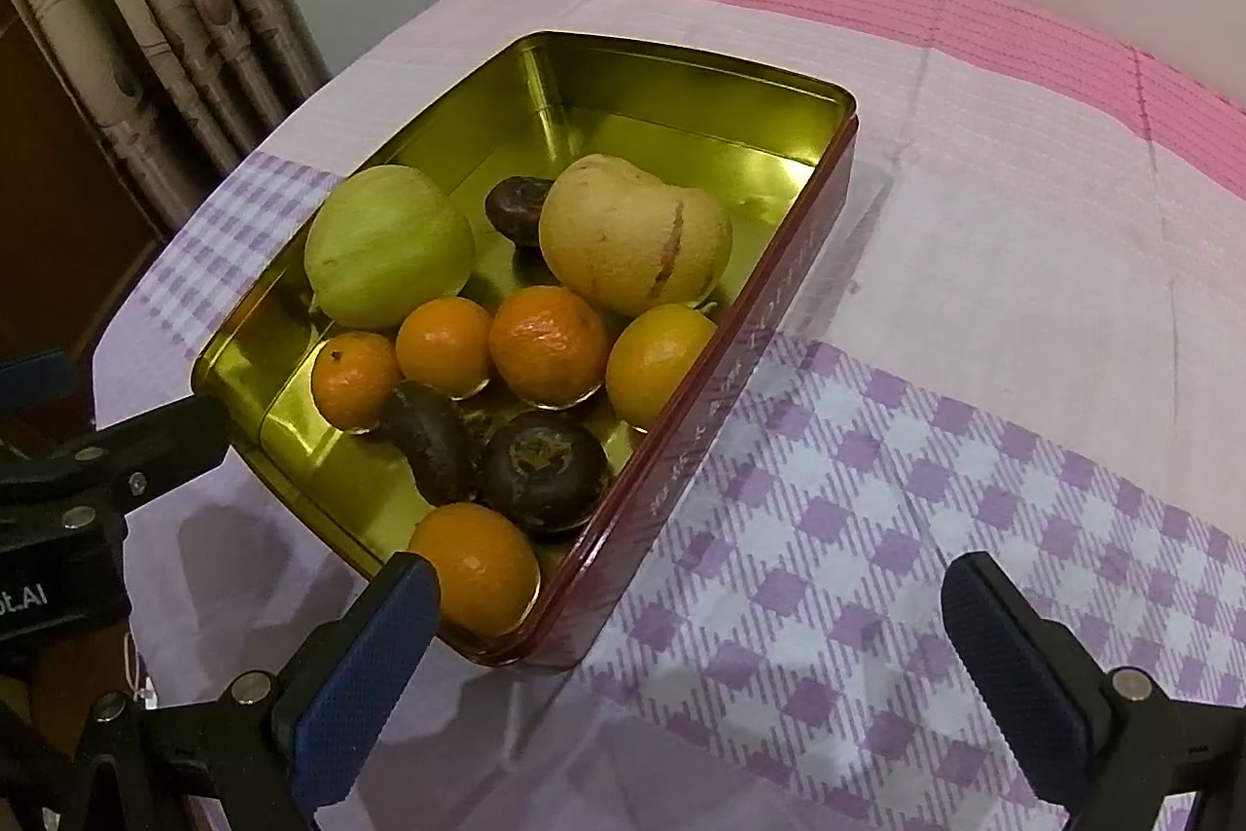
From the camera's view, does putting your hand on the right side of the pale yellow fruit near (630, 234) and pushing move the pale yellow fruit near (630, 234) toward the large green fruit near (389, 246)?
yes

If the gripper were directly over the pale yellow fruit near (630, 234) but should be over the large green fruit near (389, 246), which way should it shift to correct the error, left or right?
left

